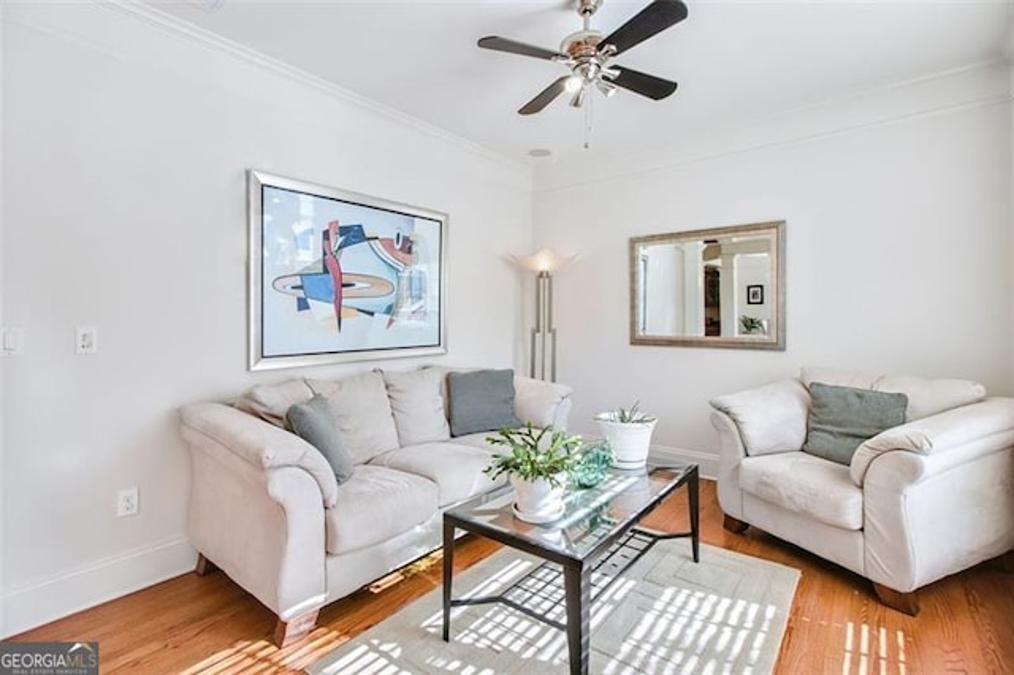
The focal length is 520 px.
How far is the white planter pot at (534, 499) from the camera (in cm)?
181.9
